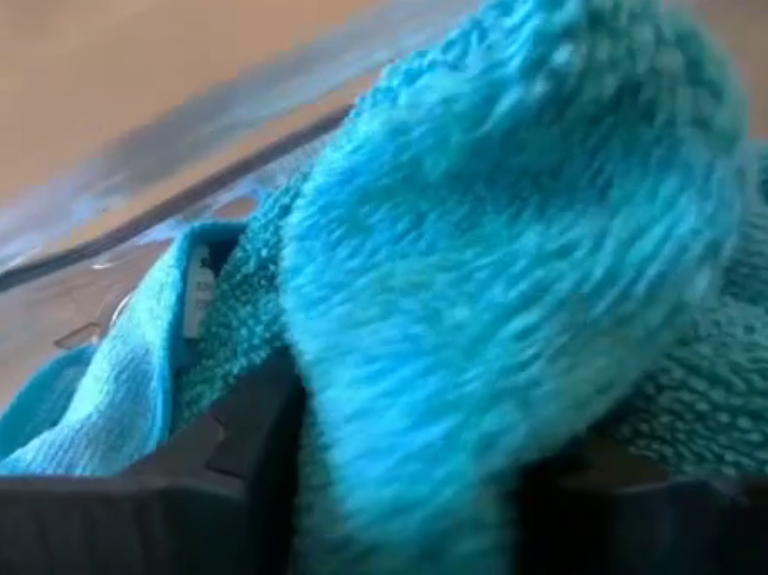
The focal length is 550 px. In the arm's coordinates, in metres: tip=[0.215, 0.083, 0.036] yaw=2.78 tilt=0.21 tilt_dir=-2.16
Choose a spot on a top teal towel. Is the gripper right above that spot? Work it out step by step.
Top teal towel: at (503, 258)
Spot straight below the gripper: (371, 372)
Error right in the picture ≈ 0.013 m
Error up in the picture ≈ 0.026 m
Picture right, in the arm's axes = (cos(yaw), sin(yaw)) = (cos(2.78), sin(2.78)) = (-0.935, 0.354)
Picture up, in the arm's axes = (-sin(yaw), cos(yaw)) = (-0.354, -0.935)
Move = error right × picture right + error up × picture up = 0.013 × (-0.935, 0.354) + 0.026 × (-0.354, -0.935) = (-0.021, -0.020) m
Target = tip + move = (0.215, 0.083) + (-0.021, -0.020) = (0.194, 0.063) m
Length of the move = √((-0.021)² + (-0.020)²) = 0.029 m
Lined up (within 0.02 m)? 0.029 ≥ 0.02, so no
